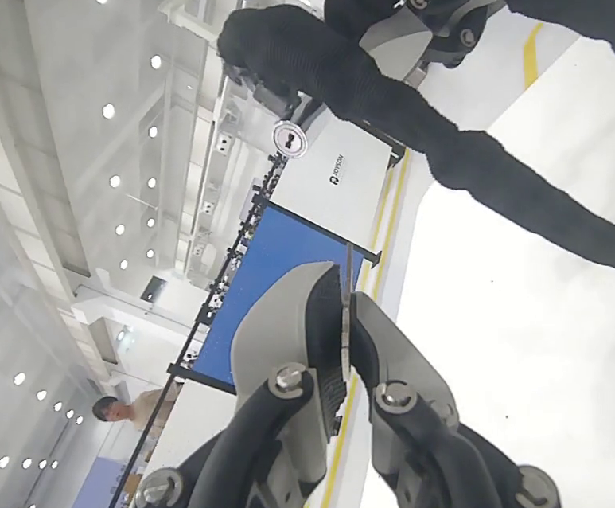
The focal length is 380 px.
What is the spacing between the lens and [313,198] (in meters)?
3.33

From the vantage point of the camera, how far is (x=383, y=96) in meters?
0.13

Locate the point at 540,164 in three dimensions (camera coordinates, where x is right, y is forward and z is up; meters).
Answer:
(0.295, 0.463, 0.116)

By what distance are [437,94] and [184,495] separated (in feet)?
14.14

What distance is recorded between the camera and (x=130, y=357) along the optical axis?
720.3 cm

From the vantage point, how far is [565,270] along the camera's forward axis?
341 mm

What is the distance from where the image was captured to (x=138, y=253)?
24.261 ft

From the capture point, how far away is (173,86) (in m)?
6.50

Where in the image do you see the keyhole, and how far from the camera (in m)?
(290, 138), 0.182 m

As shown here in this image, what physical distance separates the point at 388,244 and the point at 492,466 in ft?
10.41

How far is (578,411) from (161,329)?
23.066 feet

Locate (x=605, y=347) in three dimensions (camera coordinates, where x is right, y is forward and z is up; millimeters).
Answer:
(231, 264, -71)

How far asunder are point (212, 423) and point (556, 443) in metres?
2.34

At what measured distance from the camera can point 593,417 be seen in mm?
245

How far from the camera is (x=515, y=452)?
0.957ft

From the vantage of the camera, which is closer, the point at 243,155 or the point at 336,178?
the point at 336,178

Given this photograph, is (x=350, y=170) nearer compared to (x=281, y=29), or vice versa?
(x=281, y=29)
